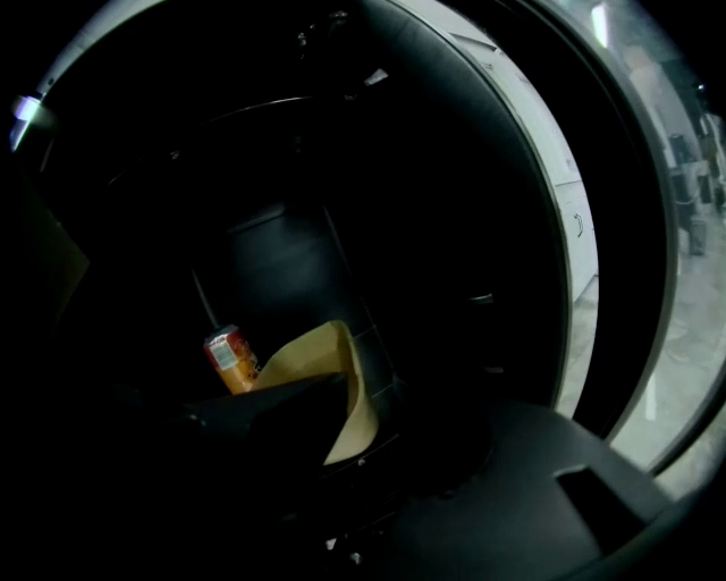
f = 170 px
Estimate how far from the lens the can is. (Unit: inches)

7.1 inches

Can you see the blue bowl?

no

